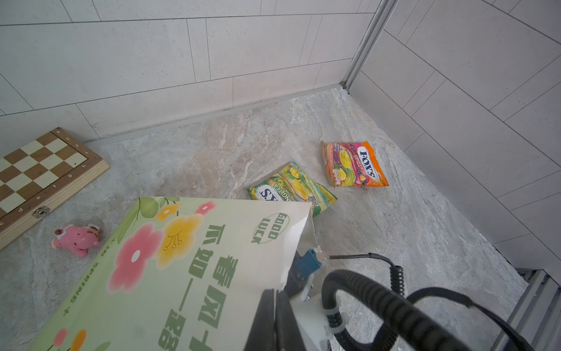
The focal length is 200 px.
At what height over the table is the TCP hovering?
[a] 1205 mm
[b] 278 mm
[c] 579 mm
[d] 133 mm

[b]

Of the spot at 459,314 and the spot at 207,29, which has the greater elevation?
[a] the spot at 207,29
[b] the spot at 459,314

[a]

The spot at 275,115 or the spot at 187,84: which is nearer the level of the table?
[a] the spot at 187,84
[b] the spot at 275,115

[b]

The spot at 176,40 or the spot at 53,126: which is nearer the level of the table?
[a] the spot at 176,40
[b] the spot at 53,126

[b]

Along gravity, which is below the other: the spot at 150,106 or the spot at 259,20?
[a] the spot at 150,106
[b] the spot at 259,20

[a]

